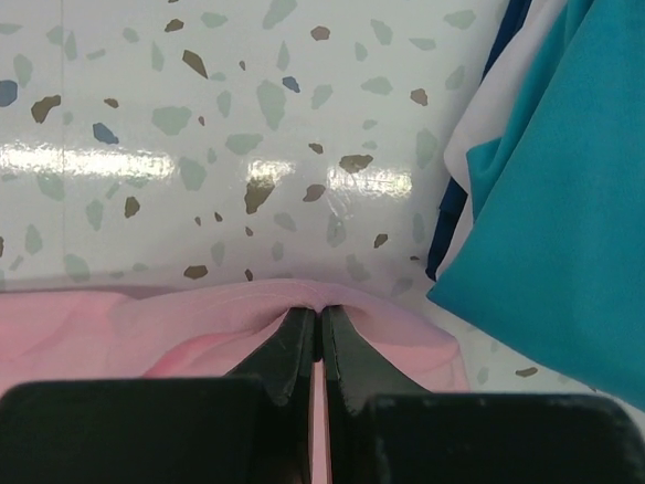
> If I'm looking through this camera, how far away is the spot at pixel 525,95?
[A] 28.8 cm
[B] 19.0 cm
[B]
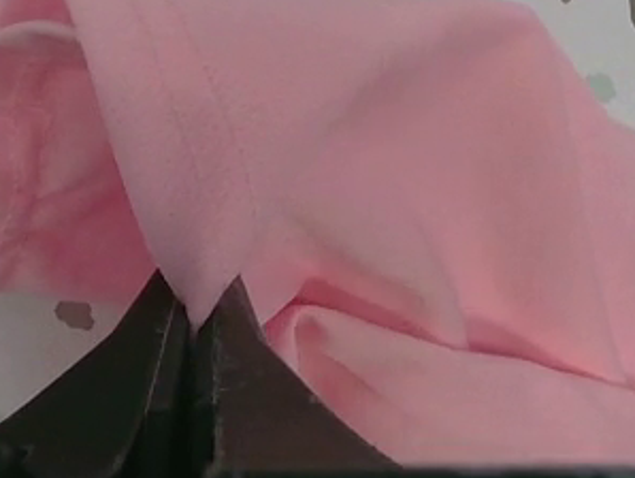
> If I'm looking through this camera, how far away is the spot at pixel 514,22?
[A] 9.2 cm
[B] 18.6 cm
[B]
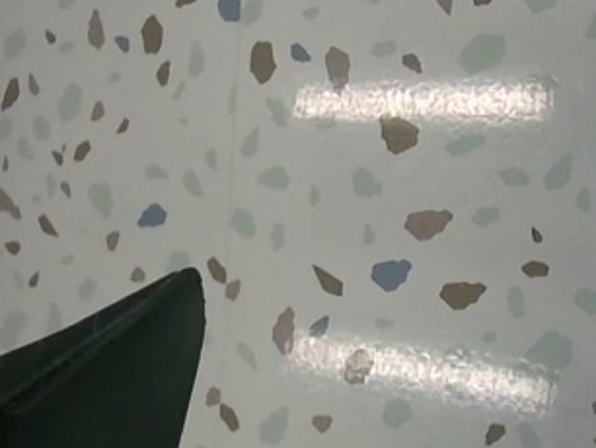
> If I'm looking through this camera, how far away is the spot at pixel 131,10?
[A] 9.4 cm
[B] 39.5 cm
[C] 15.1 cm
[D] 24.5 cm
[B]
